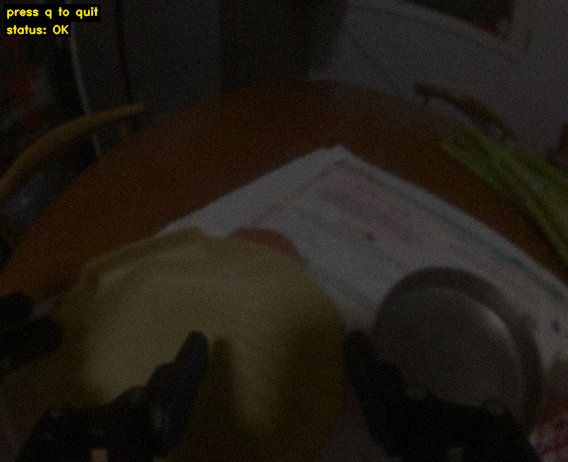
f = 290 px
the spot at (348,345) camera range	10.4 cm.
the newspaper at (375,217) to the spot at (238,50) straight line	78.2 cm.
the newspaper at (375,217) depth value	24.2 cm.
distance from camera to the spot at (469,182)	31.8 cm.
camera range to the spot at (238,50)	75.2 cm.
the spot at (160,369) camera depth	8.3 cm.
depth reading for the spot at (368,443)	11.1 cm.
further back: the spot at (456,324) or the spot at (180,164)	The spot at (180,164).
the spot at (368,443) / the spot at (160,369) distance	10.9 cm.
